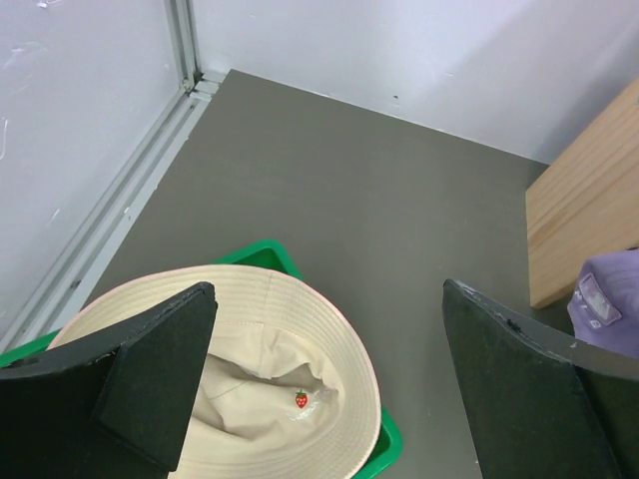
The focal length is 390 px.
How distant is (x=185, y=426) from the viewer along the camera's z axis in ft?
0.389

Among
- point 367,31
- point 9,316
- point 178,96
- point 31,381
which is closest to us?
point 31,381

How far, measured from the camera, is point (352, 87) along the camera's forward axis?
0.623 m

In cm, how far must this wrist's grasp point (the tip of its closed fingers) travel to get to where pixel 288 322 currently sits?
23.2

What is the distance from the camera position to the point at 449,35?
0.520m

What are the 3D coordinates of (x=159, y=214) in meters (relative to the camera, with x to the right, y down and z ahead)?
(-0.208, -0.033, 0.488)

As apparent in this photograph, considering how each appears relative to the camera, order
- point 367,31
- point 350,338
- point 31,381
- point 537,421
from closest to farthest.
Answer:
point 31,381 < point 537,421 < point 350,338 < point 367,31

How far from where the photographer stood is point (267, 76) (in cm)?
64.4

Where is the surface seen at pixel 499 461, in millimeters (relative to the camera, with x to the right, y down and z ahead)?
(45, 56, 98)

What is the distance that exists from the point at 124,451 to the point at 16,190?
42.6 centimetres

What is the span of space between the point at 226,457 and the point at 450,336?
30.0cm

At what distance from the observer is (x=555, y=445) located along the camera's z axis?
7.4cm

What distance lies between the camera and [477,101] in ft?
1.930

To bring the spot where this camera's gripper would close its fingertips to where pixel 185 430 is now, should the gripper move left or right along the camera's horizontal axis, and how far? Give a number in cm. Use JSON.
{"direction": "left", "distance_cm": 4.4}

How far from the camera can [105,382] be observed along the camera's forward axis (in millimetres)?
77

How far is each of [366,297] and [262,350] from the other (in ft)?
0.520

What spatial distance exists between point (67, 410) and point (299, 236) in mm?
438

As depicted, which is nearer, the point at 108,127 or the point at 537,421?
the point at 537,421

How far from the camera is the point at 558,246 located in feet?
1.582

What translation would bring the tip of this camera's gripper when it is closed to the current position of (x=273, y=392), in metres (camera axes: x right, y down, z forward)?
(-0.050, 0.127, 0.224)

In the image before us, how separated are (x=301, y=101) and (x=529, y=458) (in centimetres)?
61.6

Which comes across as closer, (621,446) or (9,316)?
(621,446)

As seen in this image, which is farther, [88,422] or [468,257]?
[468,257]

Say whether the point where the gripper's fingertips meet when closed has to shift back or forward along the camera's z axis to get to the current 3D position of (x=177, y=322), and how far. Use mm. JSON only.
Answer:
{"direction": "back", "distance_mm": 37}

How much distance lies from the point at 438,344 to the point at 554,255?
188 millimetres

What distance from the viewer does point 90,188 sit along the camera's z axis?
0.512 m

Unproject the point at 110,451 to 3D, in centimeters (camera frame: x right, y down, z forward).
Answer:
(-4.4, 4.4, 7.9)
